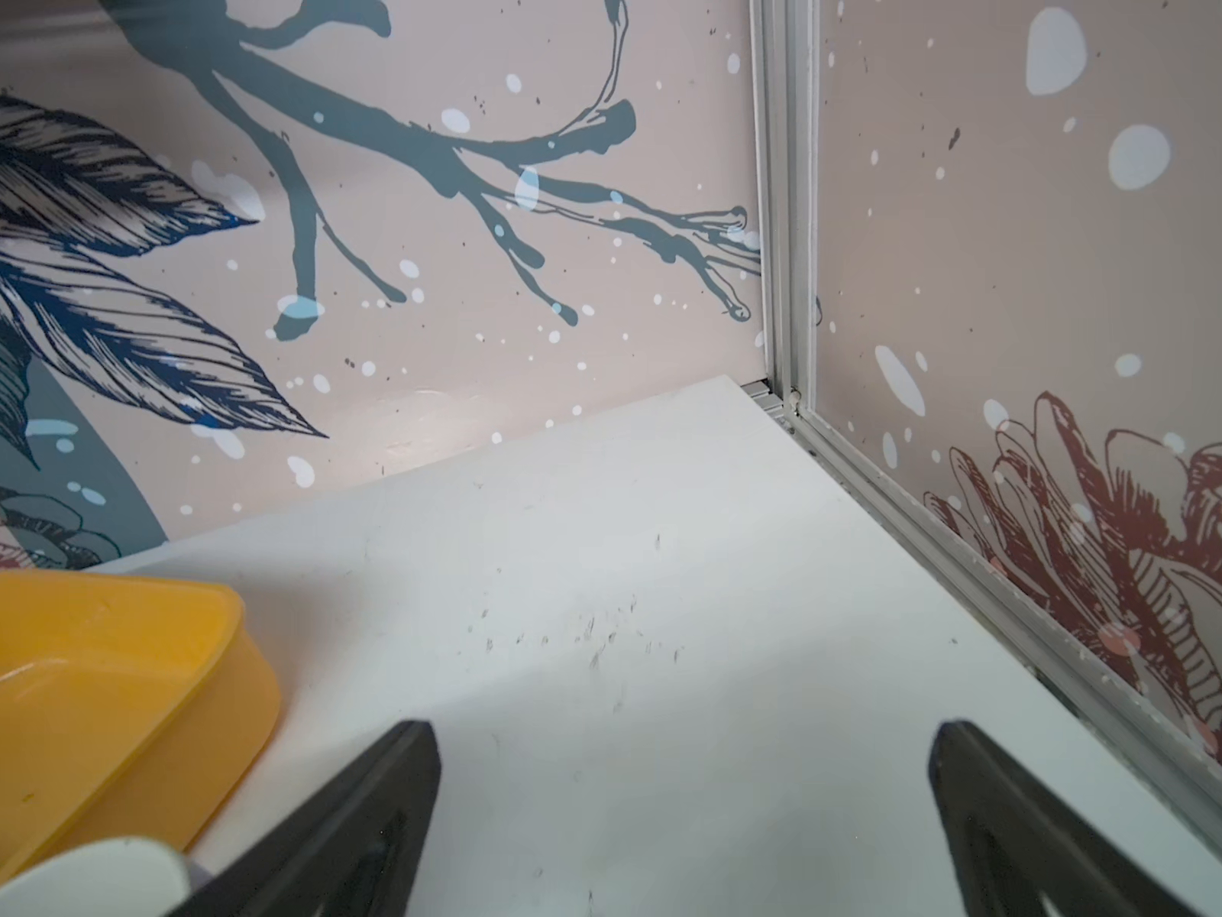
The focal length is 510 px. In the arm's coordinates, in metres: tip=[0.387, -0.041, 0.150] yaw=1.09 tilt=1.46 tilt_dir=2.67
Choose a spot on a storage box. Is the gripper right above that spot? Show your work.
Storage box: pixel (88, 689)
Going straight down, the gripper lands: below the picture
Error right in the picture ≈ -0.377 m
Error up in the picture ≈ 0.135 m
Picture right, in the arm's axes = (cos(yaw), sin(yaw)) = (cos(1.09), sin(1.09)) = (0.462, 0.887)
Picture up, in the arm's axes = (-sin(yaw), cos(yaw)) = (-0.887, 0.462)
Move = error right · picture right + error up · picture up = -0.377 · (0.462, 0.887) + 0.135 · (-0.887, 0.462) = (-0.294, -0.272) m
Goal = tip + move = (0.387, -0.041) + (-0.294, -0.272) = (0.093, -0.313) m
Length of the move = √((-0.294)² + (-0.272)²) = 0.401 m
Lined up (within 0.02 m)? 0.401 ≥ 0.02, so no
